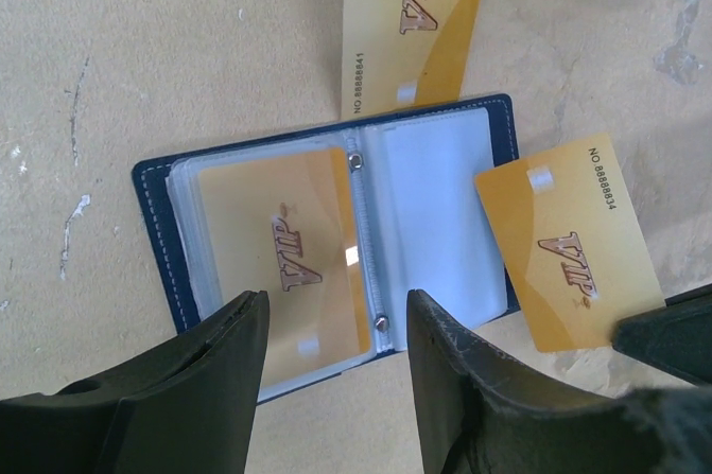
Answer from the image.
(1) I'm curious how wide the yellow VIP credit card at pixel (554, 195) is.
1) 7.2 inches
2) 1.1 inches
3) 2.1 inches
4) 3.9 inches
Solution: 3)
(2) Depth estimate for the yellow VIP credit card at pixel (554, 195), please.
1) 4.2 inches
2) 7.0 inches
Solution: 2)
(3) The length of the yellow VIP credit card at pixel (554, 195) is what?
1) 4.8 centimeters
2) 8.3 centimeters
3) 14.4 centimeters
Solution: 2)
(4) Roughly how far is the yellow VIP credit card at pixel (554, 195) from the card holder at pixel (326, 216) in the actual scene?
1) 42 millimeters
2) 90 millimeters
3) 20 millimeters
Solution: 2)
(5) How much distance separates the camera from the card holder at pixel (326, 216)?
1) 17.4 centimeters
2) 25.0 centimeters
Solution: 1)
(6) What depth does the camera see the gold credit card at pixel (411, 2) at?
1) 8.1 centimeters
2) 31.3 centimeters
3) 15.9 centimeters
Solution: 3)
